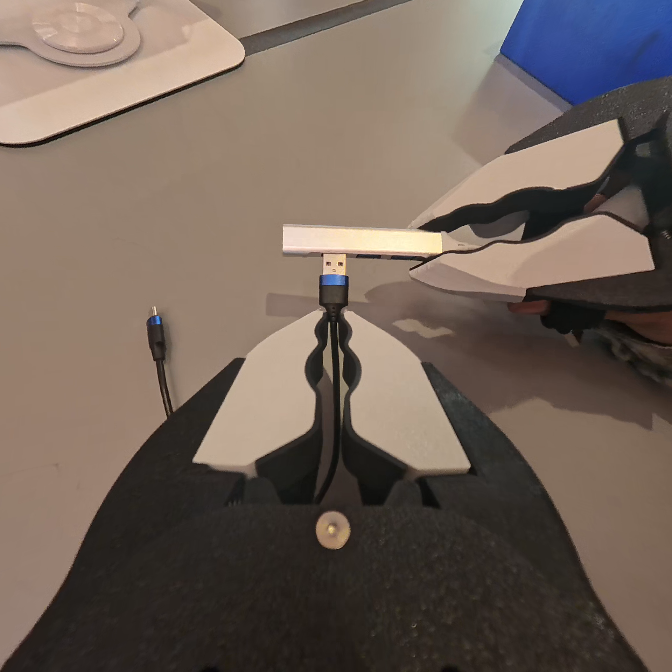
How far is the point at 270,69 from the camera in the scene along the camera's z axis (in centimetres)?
27.2

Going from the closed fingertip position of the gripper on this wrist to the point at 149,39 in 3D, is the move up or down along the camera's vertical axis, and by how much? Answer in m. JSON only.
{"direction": "up", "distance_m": 0.254}

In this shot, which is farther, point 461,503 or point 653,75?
point 653,75

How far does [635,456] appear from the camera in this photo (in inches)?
7.86

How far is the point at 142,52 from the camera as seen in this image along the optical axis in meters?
0.244

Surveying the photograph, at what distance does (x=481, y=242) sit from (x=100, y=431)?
29.9 centimetres

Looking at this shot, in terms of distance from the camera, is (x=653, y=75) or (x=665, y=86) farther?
(x=653, y=75)

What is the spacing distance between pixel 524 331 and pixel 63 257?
32.3 centimetres

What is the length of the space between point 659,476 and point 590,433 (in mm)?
55

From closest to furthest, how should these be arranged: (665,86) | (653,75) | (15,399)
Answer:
(665,86) → (15,399) → (653,75)

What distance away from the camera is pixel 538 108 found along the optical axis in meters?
0.338

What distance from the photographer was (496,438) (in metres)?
0.071

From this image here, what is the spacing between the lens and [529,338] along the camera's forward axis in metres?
0.219

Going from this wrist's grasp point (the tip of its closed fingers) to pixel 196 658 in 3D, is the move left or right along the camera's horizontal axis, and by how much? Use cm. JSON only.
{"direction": "left", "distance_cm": 1.7}

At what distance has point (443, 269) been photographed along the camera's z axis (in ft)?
0.462

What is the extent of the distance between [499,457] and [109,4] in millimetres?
446

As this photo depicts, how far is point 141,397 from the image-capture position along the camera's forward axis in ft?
0.515

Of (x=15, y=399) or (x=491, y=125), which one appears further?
(x=491, y=125)

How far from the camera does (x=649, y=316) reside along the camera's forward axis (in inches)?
5.24

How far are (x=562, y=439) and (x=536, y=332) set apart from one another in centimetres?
7.9

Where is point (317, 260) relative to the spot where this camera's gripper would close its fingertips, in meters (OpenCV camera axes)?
(-0.013, -0.046, 0.065)

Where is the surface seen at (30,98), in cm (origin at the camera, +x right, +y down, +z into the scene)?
(-22.4, -17.4, 20.6)

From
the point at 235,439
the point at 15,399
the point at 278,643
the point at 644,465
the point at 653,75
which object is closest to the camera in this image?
the point at 278,643

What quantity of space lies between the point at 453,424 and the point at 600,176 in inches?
4.91

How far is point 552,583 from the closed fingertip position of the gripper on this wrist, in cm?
11.5

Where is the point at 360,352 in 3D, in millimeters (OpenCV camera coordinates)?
(9, 6, 99)

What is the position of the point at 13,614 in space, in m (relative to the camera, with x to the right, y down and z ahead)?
(-0.137, 0.118, 0.119)
